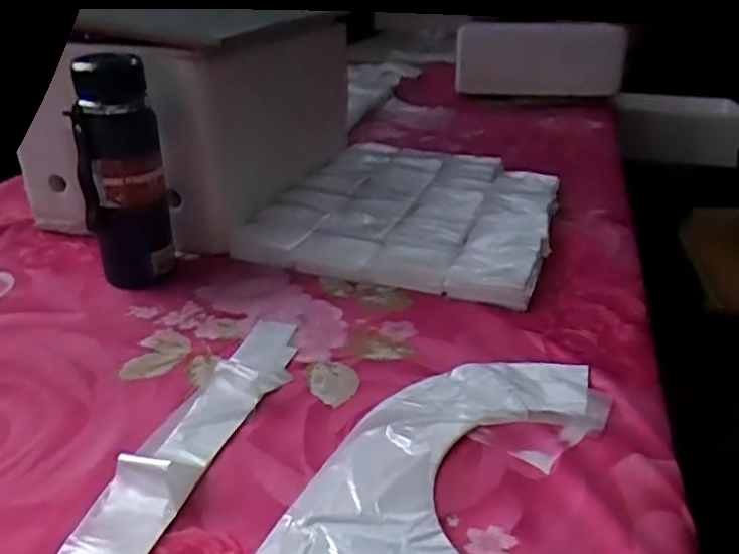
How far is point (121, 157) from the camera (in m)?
0.658
